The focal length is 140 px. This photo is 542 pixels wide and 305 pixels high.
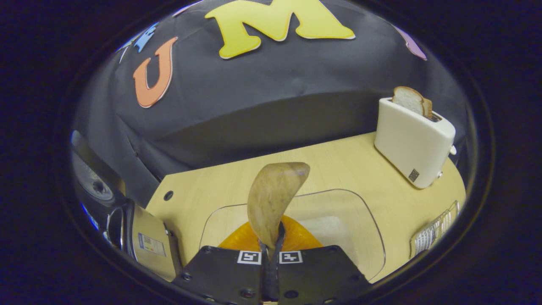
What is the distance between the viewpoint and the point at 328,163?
323 mm

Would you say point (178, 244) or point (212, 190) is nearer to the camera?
point (178, 244)

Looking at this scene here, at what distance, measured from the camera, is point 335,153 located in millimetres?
343

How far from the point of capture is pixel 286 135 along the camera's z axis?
393 mm

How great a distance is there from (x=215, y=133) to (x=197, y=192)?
0.220 m

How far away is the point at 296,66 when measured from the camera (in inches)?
9.28

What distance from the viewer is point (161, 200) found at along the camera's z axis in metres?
0.411

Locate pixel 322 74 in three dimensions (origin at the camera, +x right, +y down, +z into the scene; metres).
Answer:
(0.122, -0.234, 0.236)

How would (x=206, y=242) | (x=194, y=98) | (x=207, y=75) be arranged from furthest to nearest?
(x=194, y=98) > (x=207, y=75) > (x=206, y=242)

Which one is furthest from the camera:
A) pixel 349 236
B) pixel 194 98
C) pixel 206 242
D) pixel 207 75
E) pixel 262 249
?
pixel 194 98

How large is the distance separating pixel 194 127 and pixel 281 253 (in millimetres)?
464

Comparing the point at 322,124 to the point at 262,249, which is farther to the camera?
the point at 322,124

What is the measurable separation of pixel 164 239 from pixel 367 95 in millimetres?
589

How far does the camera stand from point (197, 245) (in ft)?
0.732

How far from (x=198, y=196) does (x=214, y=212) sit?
0.110 m

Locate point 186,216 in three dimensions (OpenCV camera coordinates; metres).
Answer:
(-0.223, 0.159, 0.307)

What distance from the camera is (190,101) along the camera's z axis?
0.338 m

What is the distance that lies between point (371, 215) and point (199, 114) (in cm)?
51.4

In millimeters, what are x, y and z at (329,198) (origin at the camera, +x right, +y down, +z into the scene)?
(117, 73, 243)

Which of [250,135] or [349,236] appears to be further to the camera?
[250,135]

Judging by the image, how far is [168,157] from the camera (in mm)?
546

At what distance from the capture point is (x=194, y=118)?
37.7 cm

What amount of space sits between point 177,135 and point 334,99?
53.1 centimetres
